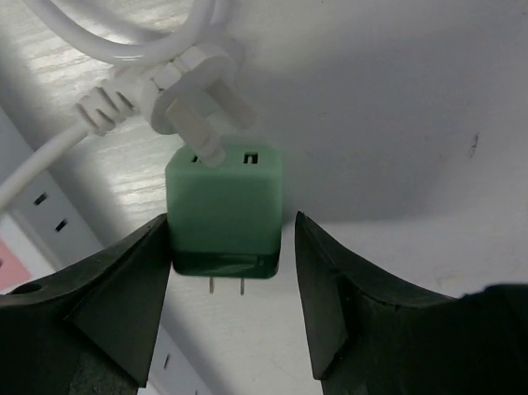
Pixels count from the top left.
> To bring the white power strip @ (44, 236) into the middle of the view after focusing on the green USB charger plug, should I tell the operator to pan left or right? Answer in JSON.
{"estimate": "left"}
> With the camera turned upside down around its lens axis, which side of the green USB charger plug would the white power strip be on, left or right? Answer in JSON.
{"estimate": "right"}
